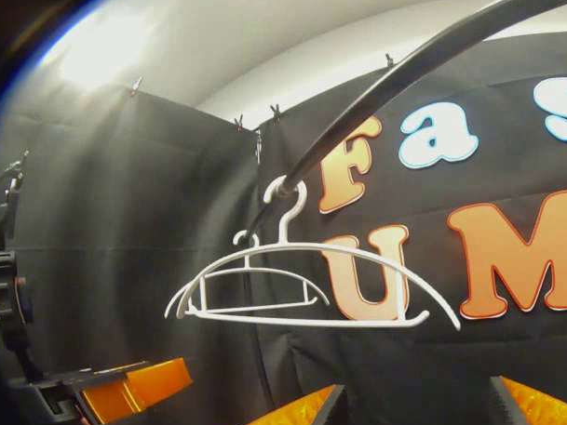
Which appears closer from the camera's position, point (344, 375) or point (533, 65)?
point (533, 65)

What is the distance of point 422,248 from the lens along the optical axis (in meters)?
0.706

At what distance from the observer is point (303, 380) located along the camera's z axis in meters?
1.016

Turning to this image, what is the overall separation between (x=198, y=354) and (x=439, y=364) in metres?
0.763

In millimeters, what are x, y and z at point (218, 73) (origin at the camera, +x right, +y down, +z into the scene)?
(-670, -1284, 2207)

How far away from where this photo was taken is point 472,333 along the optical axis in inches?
21.72

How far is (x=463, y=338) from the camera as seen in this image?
1.868 feet

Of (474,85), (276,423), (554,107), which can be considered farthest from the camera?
(474,85)

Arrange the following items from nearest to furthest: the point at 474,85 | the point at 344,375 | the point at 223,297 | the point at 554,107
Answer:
the point at 554,107, the point at 474,85, the point at 344,375, the point at 223,297

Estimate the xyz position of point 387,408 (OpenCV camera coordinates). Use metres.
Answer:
(0.272, 0.712, 0.720)

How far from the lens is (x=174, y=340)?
2.805 ft

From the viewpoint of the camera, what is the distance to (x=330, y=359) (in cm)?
92.4

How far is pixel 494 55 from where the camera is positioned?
2.152ft

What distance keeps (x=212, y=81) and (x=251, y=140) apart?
1.365 metres

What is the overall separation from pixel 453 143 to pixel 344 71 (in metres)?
0.996

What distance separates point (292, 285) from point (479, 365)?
72.2 cm

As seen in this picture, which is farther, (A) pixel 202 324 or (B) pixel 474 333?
(A) pixel 202 324

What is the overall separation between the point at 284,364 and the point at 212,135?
107.9 centimetres

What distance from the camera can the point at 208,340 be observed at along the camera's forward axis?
0.921 metres

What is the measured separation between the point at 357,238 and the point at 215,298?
559mm

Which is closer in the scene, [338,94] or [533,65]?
[533,65]

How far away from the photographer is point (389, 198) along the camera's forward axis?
2.695ft

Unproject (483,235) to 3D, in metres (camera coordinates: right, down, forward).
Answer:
(0.465, 0.052, 0.582)
